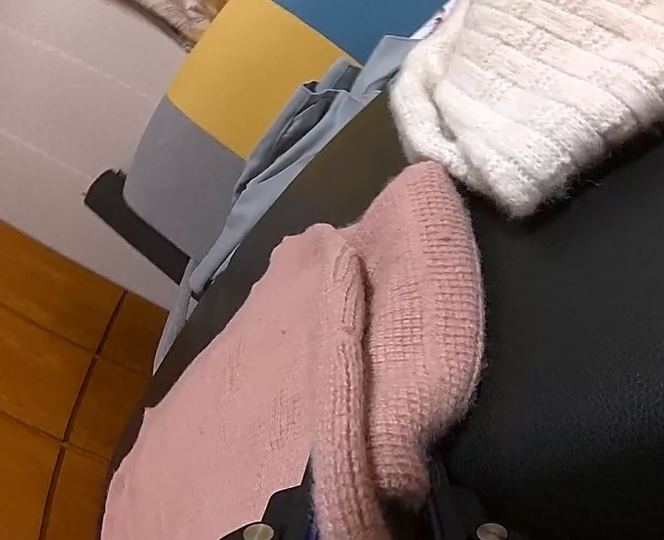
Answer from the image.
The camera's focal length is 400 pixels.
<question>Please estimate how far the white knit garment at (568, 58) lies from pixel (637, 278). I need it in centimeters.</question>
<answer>Straight line: 9 centimeters.</answer>
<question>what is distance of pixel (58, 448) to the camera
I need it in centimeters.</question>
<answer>97 centimeters from the camera.</answer>
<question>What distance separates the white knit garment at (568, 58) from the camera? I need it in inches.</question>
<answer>Somewhere near 5 inches.</answer>
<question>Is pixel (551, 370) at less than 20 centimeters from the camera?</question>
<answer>Yes</answer>
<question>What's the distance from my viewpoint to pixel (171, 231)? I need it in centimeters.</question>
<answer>Pixel (171, 231) sits about 118 centimeters away.</answer>
